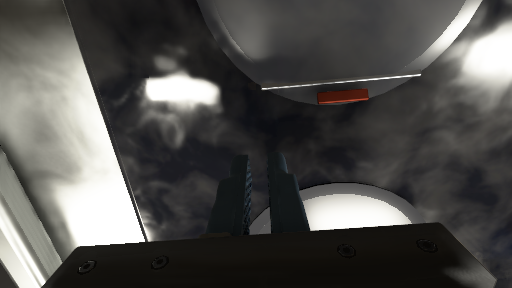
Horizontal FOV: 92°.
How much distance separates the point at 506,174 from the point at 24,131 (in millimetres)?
401

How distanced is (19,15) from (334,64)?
223 mm

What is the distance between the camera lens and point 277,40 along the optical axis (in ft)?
0.534

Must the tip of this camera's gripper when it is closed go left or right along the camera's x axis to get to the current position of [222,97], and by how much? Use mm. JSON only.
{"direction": "left", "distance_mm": 26}

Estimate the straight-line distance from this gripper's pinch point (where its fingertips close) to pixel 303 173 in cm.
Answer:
5.7

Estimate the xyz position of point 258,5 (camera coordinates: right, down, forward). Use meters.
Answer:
(0.002, -0.086, 0.155)

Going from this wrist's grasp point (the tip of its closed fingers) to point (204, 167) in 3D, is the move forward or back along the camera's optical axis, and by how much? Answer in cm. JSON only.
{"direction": "forward", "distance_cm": 4.1}

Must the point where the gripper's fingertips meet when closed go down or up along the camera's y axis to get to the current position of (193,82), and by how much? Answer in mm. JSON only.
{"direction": "up", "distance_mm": 59}

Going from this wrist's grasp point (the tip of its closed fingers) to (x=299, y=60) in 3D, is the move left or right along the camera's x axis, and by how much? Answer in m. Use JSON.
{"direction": "right", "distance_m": 0.027}

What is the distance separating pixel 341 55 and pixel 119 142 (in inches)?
6.98

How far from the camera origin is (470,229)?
0.740ft

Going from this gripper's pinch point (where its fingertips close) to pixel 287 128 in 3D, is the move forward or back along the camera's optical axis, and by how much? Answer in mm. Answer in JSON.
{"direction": "forward", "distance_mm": 27}

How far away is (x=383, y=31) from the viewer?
0.160 metres

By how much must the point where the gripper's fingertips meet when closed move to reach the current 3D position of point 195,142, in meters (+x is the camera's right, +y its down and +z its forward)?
(-0.050, -0.016, 0.033)

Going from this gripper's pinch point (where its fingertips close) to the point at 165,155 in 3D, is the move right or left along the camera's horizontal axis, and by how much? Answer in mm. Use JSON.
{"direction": "left", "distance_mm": 75}

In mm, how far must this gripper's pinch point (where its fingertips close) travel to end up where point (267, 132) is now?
38

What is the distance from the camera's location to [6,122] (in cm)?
20.8

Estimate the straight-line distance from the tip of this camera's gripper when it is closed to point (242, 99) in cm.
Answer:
5.3

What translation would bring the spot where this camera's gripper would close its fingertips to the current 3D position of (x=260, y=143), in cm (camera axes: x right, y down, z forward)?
(0.2, -1.5, 3.2)

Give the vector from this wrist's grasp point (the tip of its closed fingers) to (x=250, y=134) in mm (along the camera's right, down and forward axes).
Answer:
(-6, -22, 30)
